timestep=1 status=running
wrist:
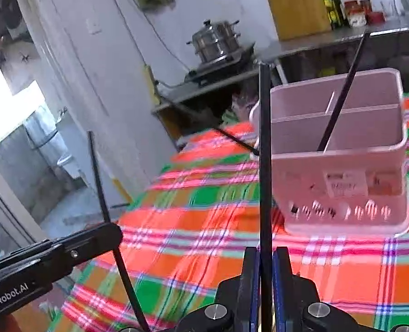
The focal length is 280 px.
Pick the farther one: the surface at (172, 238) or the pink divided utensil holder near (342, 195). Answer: surface at (172, 238)
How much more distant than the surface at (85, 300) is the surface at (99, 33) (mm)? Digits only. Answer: 909
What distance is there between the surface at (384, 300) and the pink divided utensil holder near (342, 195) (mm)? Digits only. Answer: 105
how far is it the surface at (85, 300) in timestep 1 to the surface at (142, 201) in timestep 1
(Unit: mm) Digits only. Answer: 233
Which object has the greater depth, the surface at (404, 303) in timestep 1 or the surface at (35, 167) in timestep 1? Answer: surface at (35, 167) in timestep 1
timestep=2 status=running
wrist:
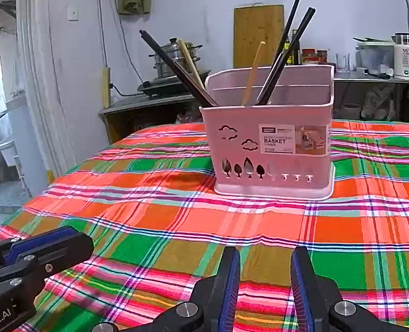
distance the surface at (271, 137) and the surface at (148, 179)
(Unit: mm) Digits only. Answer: 207
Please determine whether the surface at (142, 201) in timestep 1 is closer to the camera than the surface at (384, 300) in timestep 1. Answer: No
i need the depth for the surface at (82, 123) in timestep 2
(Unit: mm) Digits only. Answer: 1430
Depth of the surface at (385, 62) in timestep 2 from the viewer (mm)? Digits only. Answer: 1216
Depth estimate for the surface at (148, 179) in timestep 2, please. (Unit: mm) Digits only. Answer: 416
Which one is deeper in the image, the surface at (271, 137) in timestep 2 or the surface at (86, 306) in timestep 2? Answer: surface at (271, 137) in timestep 2
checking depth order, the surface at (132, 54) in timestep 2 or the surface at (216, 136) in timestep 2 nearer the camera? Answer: surface at (216, 136) in timestep 2
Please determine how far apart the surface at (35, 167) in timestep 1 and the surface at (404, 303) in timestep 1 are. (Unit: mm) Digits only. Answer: 3988
